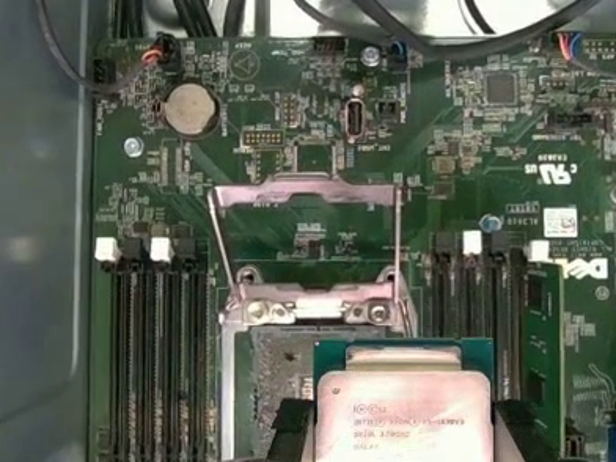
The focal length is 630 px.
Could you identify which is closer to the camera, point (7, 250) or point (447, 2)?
point (7, 250)

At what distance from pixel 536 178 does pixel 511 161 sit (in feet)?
0.039

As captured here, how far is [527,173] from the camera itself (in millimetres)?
238

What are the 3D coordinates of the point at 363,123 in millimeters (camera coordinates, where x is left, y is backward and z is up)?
(-21, -234, 41)

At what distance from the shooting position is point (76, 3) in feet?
0.791

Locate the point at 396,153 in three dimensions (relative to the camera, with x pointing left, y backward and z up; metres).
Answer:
(-0.035, -0.243, 0.031)

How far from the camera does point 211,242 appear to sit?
0.251 metres

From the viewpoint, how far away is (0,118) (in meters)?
0.197

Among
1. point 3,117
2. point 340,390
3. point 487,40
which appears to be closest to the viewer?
point 340,390

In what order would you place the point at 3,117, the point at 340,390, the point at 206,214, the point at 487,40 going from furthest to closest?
the point at 206,214 → the point at 487,40 → the point at 3,117 → the point at 340,390

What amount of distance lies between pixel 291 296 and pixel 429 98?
0.309 feet

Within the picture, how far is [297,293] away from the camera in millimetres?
241

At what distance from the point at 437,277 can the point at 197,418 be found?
0.107 metres

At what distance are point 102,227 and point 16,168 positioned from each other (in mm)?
53

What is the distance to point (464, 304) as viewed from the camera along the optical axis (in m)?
0.238

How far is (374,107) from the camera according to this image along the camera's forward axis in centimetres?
24.4

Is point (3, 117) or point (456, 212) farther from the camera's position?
point (456, 212)

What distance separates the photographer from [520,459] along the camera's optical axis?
125mm

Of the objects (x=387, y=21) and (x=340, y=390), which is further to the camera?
(x=387, y=21)

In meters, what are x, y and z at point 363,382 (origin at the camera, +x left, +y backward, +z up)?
(-0.014, -0.157, -0.037)

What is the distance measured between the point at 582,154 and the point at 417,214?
0.069 m

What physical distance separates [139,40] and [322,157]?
0.291 ft

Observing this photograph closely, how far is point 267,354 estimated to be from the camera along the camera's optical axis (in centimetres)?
24.6
